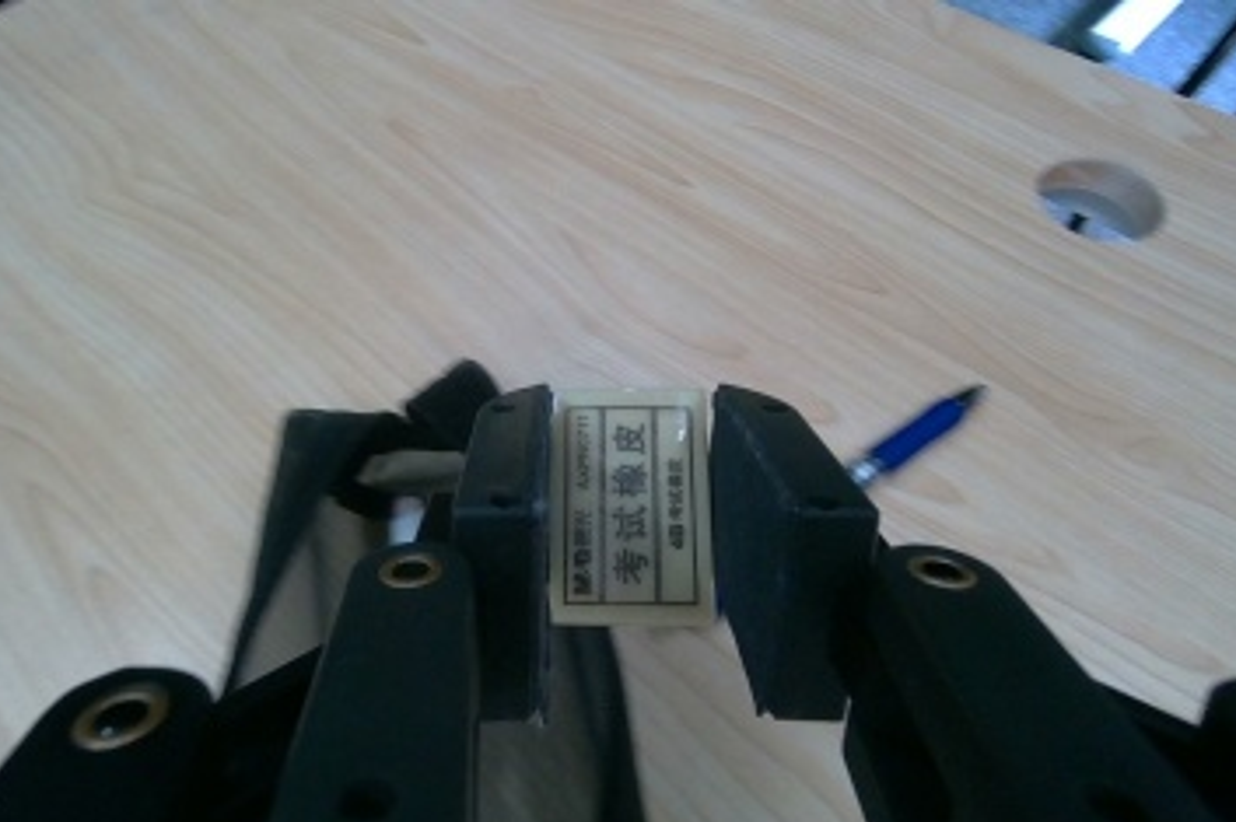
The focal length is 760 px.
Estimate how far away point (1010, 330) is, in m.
0.294
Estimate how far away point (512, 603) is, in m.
0.077
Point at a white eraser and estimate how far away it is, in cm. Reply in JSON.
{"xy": [628, 508], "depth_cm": 10.2}
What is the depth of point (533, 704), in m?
0.081
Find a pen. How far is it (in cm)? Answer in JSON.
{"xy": [915, 428], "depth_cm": 26.5}
